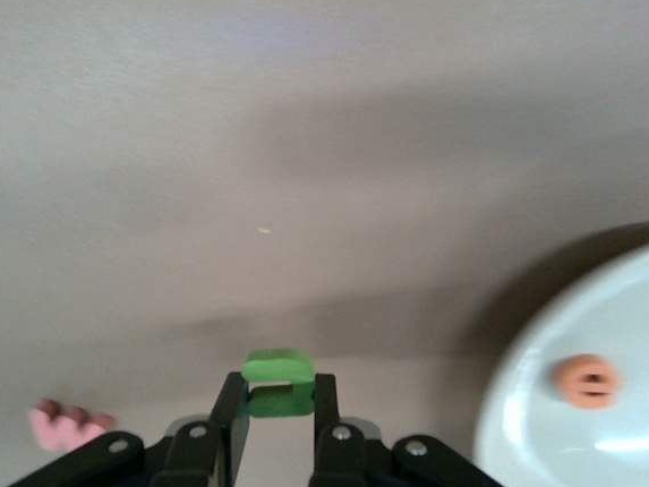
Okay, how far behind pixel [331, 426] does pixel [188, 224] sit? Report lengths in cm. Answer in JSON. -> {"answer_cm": 6.6}
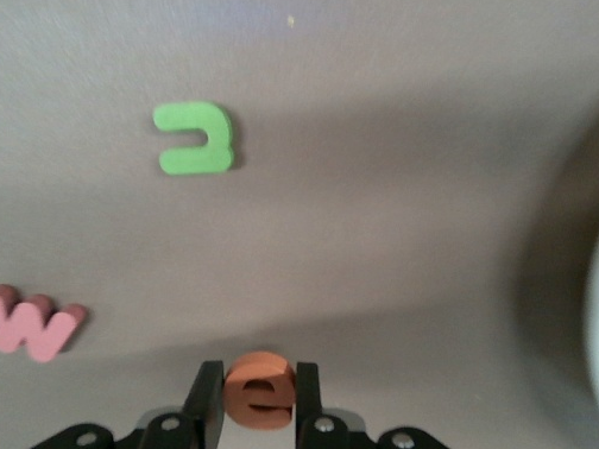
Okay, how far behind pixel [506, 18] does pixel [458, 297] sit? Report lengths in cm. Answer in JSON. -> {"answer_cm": 2.7}
